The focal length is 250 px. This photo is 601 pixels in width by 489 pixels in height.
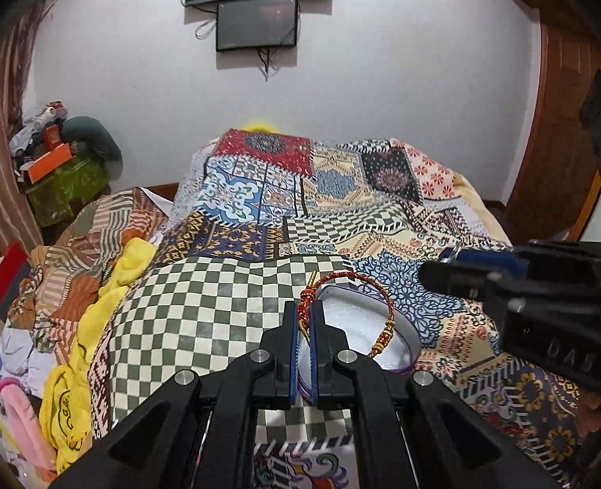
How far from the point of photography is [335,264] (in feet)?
0.858

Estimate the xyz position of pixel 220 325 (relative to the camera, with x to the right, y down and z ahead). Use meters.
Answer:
(-0.070, 0.071, 0.198)

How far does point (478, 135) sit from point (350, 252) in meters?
1.787

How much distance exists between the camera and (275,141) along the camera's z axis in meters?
0.621

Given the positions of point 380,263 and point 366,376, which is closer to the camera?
point 366,376

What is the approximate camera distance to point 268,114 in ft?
3.887

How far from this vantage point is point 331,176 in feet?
1.929

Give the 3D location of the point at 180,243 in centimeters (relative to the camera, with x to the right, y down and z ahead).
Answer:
(-15.5, -0.1, 29.0)

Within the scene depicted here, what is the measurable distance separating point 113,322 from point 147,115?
1350 mm

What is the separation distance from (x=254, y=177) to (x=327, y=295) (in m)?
0.345

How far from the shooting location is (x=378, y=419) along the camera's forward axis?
5.0 cm

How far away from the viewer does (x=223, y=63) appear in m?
0.959

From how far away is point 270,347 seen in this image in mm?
86

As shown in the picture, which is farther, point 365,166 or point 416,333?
point 365,166

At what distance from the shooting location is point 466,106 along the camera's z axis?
1165 millimetres

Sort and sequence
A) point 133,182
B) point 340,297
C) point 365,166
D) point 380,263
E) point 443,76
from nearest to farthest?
1. point 340,297
2. point 380,263
3. point 365,166
4. point 443,76
5. point 133,182

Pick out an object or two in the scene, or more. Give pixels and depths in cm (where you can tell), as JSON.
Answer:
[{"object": "wooden door", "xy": [559, 149]}, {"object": "wall screen", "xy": [256, 24]}, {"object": "patchwork quilt", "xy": [209, 308], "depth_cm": 20.7}]

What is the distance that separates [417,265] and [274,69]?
1.222 metres
